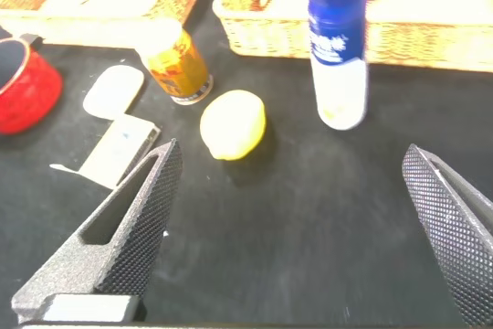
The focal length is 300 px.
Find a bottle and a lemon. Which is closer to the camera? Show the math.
Bottle: pixel (336, 15), depth ≈ 21.0 cm
Lemon: pixel (232, 127), depth ≈ 32.0 cm
Comparison: 21.0 < 32.0
Closer to the camera: bottle
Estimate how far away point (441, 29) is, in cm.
29.9
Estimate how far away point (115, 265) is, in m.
0.078
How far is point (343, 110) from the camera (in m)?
0.303
